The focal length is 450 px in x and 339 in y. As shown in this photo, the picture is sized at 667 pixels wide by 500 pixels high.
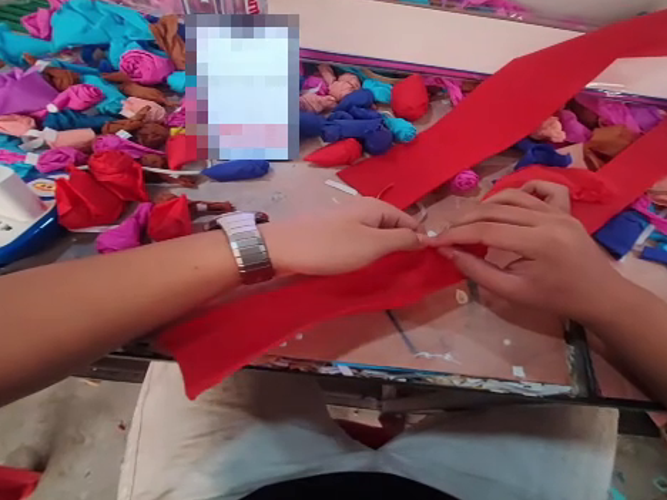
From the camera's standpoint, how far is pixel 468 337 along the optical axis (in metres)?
0.35

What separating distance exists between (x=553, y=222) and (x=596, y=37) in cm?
31.9

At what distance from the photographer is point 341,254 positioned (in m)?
0.28

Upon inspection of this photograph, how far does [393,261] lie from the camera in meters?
0.32

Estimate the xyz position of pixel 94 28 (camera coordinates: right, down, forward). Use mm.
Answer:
(-241, -297, 439)

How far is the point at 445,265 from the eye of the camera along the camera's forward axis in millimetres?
335

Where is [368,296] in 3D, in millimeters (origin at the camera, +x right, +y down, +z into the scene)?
(24, 42, 311)

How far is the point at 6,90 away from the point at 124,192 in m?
0.17

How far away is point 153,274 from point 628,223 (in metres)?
0.42

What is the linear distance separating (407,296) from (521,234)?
0.309 feet

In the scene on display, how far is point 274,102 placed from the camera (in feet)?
1.28

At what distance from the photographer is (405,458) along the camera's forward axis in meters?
0.53

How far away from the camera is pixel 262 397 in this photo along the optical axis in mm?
524

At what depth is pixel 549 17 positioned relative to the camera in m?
0.50

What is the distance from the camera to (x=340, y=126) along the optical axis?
0.41m

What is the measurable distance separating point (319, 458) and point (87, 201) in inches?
16.26

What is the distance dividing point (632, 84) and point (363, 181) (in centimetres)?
35.4

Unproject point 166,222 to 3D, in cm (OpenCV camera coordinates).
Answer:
(-13.0, -3.0, 35.2)
